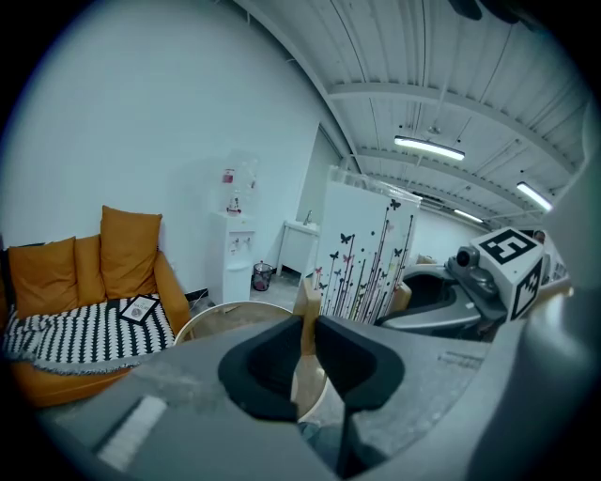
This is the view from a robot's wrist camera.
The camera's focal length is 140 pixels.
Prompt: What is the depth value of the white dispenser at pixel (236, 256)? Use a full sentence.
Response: The camera depth at the white dispenser at pixel (236, 256) is 1.03 meters.

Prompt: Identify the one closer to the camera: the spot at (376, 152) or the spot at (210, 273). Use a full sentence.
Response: Weighing the spot at (376, 152) against the spot at (210, 273) for camera distance, the nearer is the spot at (210, 273).

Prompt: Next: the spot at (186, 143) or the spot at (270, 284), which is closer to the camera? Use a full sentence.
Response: Looking at the spot at (186, 143) and the spot at (270, 284), what sits nearer the lens is the spot at (186, 143).

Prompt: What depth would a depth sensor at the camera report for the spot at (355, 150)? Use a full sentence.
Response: The distance between the lens and the spot at (355, 150) is 2.82 meters.

